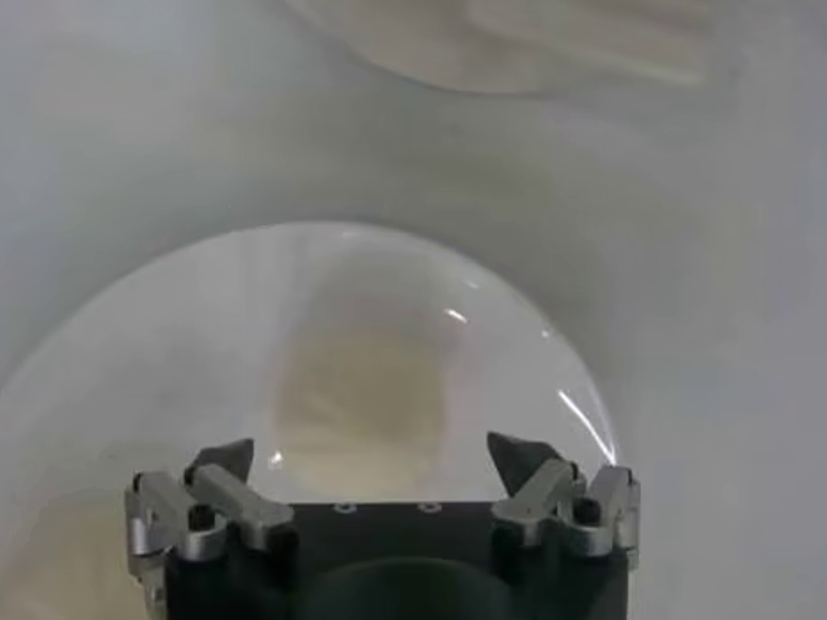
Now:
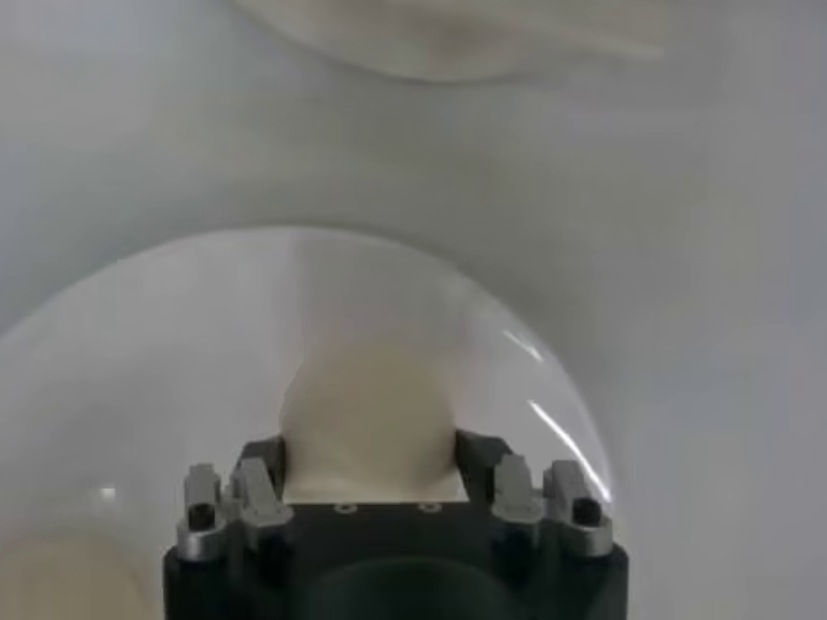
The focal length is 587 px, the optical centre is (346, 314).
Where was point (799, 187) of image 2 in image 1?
[801, 207]
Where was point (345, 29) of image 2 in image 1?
[393, 43]
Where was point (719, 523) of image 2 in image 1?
[717, 516]
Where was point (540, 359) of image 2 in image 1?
[561, 355]
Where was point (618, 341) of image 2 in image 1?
[630, 343]
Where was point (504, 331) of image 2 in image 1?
[530, 327]
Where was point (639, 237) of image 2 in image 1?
[653, 246]
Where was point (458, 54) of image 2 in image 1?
[495, 70]
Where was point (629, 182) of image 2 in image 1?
[645, 195]
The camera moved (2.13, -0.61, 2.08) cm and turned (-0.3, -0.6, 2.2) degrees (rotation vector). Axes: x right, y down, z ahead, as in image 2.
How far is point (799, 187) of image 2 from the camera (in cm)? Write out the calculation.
In image 1: (801, 207)
Lens distortion: small
With the camera's turn undone = (801, 207) rotated by (0.3, 0.6, -2.2) degrees = (807, 185)
Disparity in x = 807 - 799 = 8 px, too small to triangulate
Depth by eye ≈ 32.7 cm
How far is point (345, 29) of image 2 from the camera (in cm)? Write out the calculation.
In image 1: (393, 43)
Lens distortion: small
With the camera's turn undone = (393, 43) rotated by (0.3, 0.6, -2.2) degrees = (389, 37)
Disparity in x = 389 - 345 = 44 px
Pixels from centre = 389 - 346 = 43 px
Depth = (focal length · move right - pixels from centre · move ahead) / disparity = (587 · 2.13 - 43 · 2.08) / 44 = (1250.31 - 89.44) / 44 = 1160.87 / 44 = 26.4 cm
